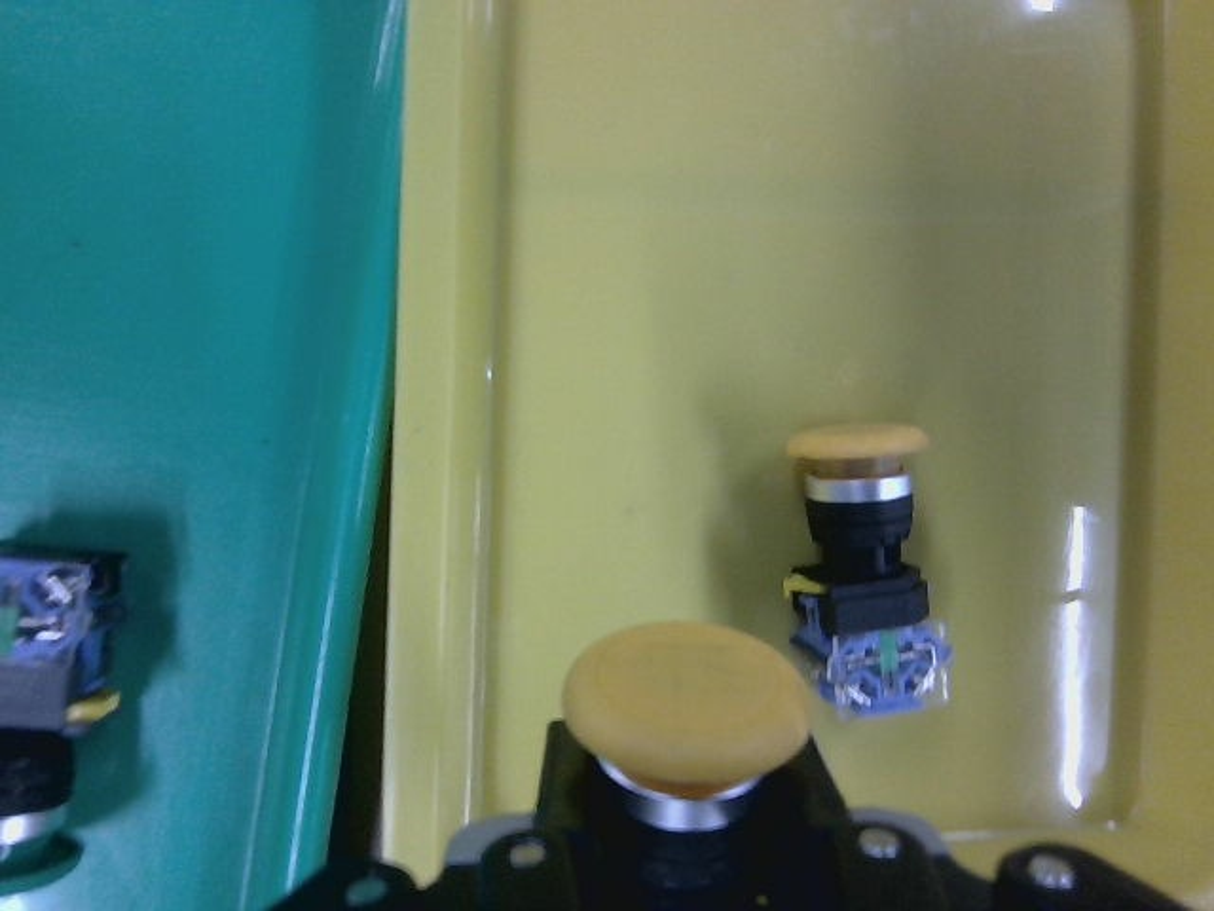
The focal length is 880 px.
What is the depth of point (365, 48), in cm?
24.1
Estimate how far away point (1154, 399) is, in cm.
28.4
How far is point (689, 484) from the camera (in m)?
0.260
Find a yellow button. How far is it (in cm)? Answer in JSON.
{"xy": [693, 706], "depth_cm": 14.4}
